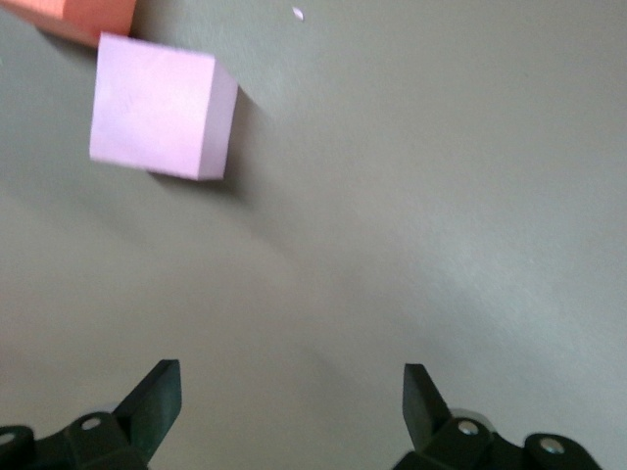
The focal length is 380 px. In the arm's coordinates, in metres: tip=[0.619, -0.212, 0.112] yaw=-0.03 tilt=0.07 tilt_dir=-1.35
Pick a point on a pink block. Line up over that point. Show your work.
Pink block: pixel (164, 107)
Spot straight below the gripper: (299, 298)
Gap right in the image ≈ -0.066 m
Gap up in the image ≈ 0.126 m
Image right, in the arm's axes = (cos(yaw), sin(yaw)) = (cos(-0.03), sin(-0.03)) = (1.000, -0.030)
Image up, in the arm's axes = (-sin(yaw), cos(yaw)) = (0.030, 1.000)
Move = gap right × image right + gap up × image up = -0.066 × (1.000, -0.030) + 0.126 × (0.030, 1.000) = (-0.062, 0.128) m
Goal = tip + move = (0.619, -0.212) + (-0.062, 0.128) = (0.557, -0.084) m
Distance to move = √((-0.062)² + 0.128²) = 0.142 m
Lined up before moving (within 0.02 m)? 0.142 ≥ 0.02, so no
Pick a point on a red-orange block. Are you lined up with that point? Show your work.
Red-orange block: pixel (76, 20)
Spot straight below the gripper: (299, 298)
Gap right in the image ≈ -0.110 m
Gap up in the image ≈ 0.172 m
Image right, in the arm's axes = (cos(yaw), sin(yaw)) = (cos(-0.03), sin(-0.03)) = (1.000, -0.030)
Image up, in the arm's axes = (-sin(yaw), cos(yaw)) = (0.030, 1.000)
Move = gap right × image right + gap up × image up = -0.110 × (1.000, -0.030) + 0.172 × (0.030, 1.000) = (-0.105, 0.175) m
Goal = tip + move = (0.619, -0.212) + (-0.105, 0.175) = (0.514, -0.037) m
Distance to move = √((-0.105)² + 0.175²) = 0.204 m
Lined up (within 0.02 m)? 0.204 ≥ 0.02, so no
